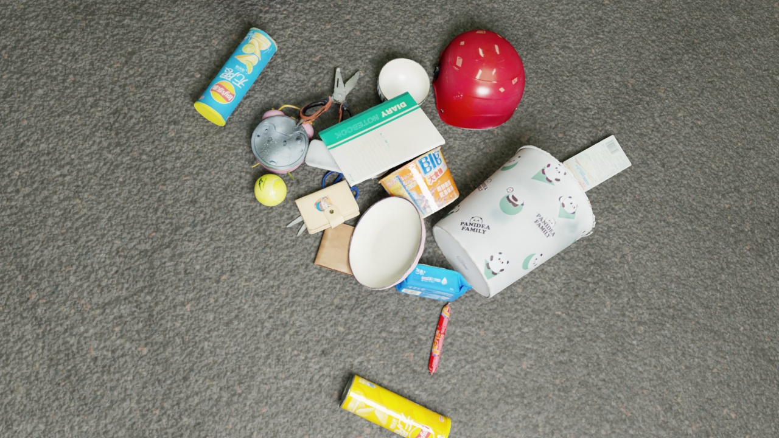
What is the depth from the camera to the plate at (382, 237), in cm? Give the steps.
Edges: (387, 197), (386, 288)
Physical span parallel to the image plane ~ 18.1 cm
Apparent span = sqrt((387 - 386)**2 + (288 - 197)**2) = 91 px
Focal length ~ 560 px
Distance = focal length * physical span / apparent span = 560 * 18.1 / 91 = 111.4 cm
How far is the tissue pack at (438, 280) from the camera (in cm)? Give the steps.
Edges: (406, 277), (469, 290)
Physical span parallel to the image plane ~ 13.1 cm
Apparent span = sqrt((469 - 406)**2 + (290 - 277)**2) = 64 px
Distance = focal length * physical span / apparent span = 560 * 13.1 / 64 = 114.6 cm
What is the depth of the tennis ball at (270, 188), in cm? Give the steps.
Edges: (253, 190), (287, 190)
Physical span parallel to the image plane ~ 6.8 cm
Apparent span = 287 - 253 = 34 px
Distance = focal length * physical span / apparent span = 560 * 6.8 / 34 = 112.0 cm
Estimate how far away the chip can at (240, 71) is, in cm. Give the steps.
Edges: (268, 34), (205, 118)
Physical span parallel to the image plane ~ 22.1 cm
Apparent span = sqrt((268 - 205)**2 + (118 - 34)**2) = 105 px
Distance = focal length * physical span / apparent span = 560 * 22.1 / 105 = 117.9 cm
